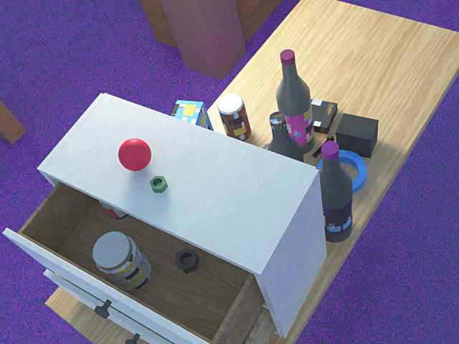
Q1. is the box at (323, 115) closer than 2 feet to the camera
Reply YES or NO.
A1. NO

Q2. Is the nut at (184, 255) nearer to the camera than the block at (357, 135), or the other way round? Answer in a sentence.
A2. Of the block at (357, 135) and the nut at (184, 255), the camera is closer to the nut.

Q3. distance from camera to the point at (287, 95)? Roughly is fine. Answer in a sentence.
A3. Measured from the camera, the point at (287, 95) is 4 feet away.

